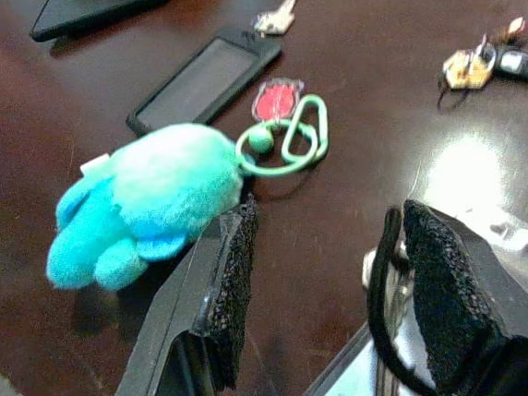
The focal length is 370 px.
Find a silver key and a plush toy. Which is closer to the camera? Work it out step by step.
Silver key: pixel (271, 22), depth: about 33.6 cm
Plush toy: pixel (146, 202), depth: about 16.6 cm
Depths: 16.6 < 33.6
Closer to the camera: plush toy
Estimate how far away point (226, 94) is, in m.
0.28
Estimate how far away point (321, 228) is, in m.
0.18
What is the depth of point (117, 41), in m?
0.41
